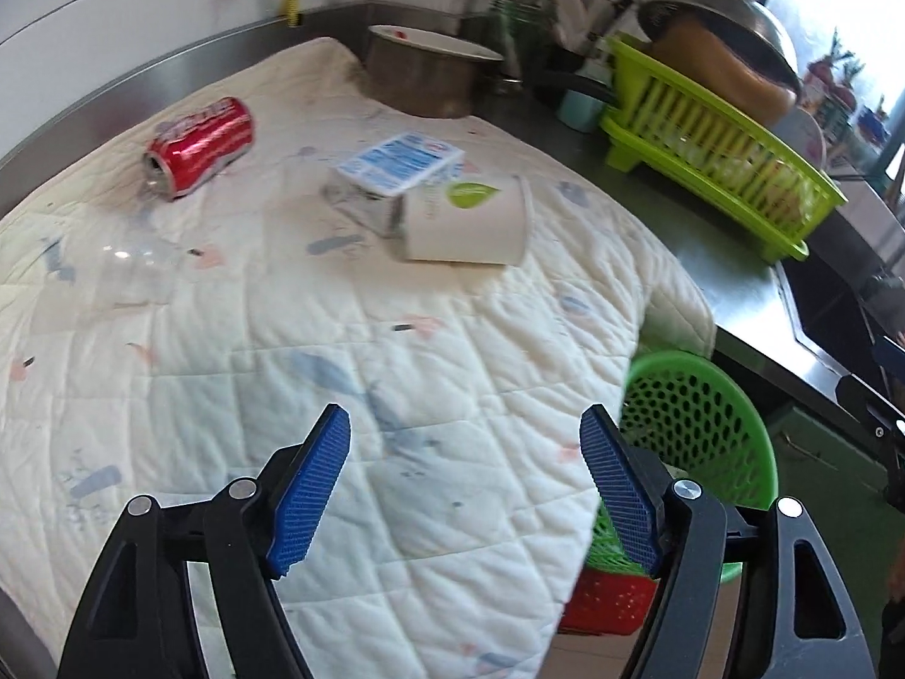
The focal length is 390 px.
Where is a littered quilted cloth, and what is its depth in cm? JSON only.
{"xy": [151, 381], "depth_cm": 18.6}
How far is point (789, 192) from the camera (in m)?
0.39
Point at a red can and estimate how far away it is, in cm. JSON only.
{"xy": [190, 147], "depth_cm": 25.3}
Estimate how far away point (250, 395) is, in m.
0.20
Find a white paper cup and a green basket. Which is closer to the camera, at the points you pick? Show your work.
White paper cup: at (477, 219), depth ≈ 25.7 cm
Green basket: at (683, 409), depth ≈ 44.4 cm
Compare the depths: 25.7 < 44.4
Closer: white paper cup
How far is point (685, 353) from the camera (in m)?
0.40
